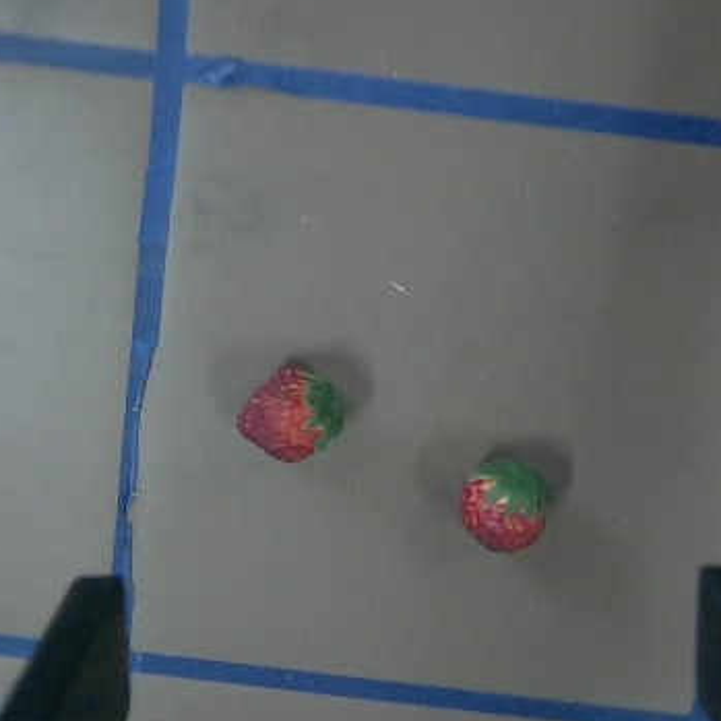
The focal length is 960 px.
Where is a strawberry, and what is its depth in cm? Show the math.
Pixel: (292, 418)
Edges: (263, 447), (327, 382)
Size in pixels = sqrt((327 - 263)**2 + (447 - 382)**2) = 91 px
Actual size ~ 3.1 cm
Depth = focal length * actual size / size in pixels = 960 * 3.1 / 91 = 32.7 cm
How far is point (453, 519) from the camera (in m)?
0.366
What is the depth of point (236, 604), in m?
0.377
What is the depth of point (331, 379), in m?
0.353
